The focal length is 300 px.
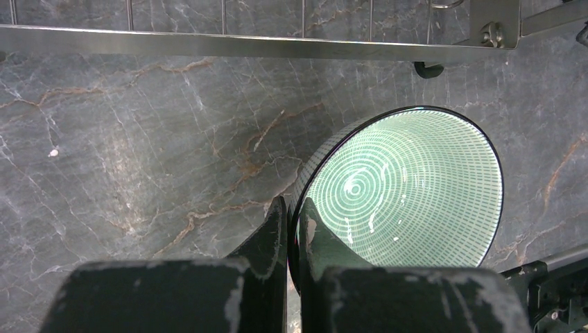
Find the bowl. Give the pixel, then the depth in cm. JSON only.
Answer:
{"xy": [409, 187], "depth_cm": 17.5}

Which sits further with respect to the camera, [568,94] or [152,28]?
[568,94]

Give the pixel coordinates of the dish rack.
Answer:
(243, 45)

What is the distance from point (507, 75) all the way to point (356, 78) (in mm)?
149

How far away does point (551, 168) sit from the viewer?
11.40 inches

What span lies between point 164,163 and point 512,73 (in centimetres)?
29.0

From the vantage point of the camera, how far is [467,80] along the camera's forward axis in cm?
24.4

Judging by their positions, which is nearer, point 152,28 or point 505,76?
point 152,28

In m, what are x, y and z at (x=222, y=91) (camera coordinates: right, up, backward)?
(-0.047, 0.046, -0.184)

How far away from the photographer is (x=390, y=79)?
0.724 feet

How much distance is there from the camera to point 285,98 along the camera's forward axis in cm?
19.7

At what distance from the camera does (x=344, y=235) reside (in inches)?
6.68

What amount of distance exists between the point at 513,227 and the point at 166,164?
306 millimetres

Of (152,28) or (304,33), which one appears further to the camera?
(304,33)

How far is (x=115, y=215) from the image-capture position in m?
0.173

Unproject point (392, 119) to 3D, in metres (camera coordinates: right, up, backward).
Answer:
(0.041, 0.021, -0.131)

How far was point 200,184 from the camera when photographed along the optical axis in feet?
0.610

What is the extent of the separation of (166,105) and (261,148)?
6.2 centimetres

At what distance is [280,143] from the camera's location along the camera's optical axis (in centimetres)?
20.0
